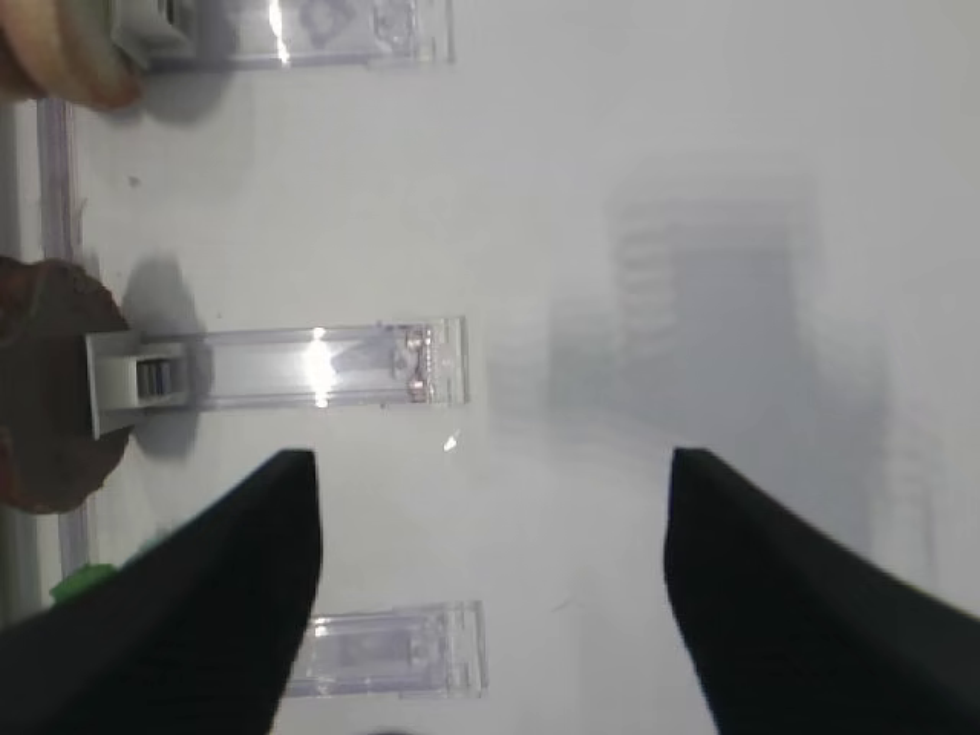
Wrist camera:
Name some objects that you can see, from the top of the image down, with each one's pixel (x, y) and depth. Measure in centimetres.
brown round object: [66, 48], 24.7 cm
brown round object: [16, 86], 26.4 cm
clear plastic strip: [58, 204], 32.4 cm
clear plastic strip: [424, 362], 32.3 cm
white plastic clip: [127, 377], 28.3 cm
brown round object: [51, 460], 25.7 cm
clear plastic strip: [432, 650], 32.7 cm

